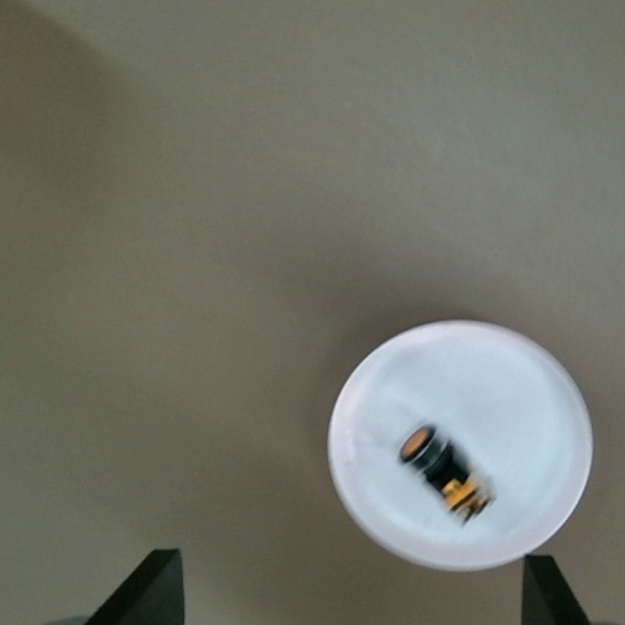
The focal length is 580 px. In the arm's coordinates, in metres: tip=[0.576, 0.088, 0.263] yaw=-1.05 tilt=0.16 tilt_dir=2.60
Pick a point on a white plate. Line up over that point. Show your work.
White plate: pixel (477, 381)
Spot straight below the gripper: (426, 373)
Gap right in the image ≈ 0.036 m
Gap up in the image ≈ -0.006 m
Image right, in the arm's axes = (cos(yaw), sin(yaw)) = (cos(-1.05), sin(-1.05)) = (0.498, -0.867)
Image up, in the arm's axes = (-sin(yaw), cos(yaw)) = (0.867, 0.498)
Move = gap right × image right + gap up × image up = 0.036 × (0.498, -0.867) + (-0.006) × (0.867, 0.498) = (0.013, -0.034) m
Target = tip + move = (0.576, 0.088) + (0.013, -0.034) = (0.589, 0.054) m
Distance to move = √(0.013² + (-0.034)²) = 0.036 m
Lined up before moving (within 0.02 m)? 0.036 ≥ 0.02, so no
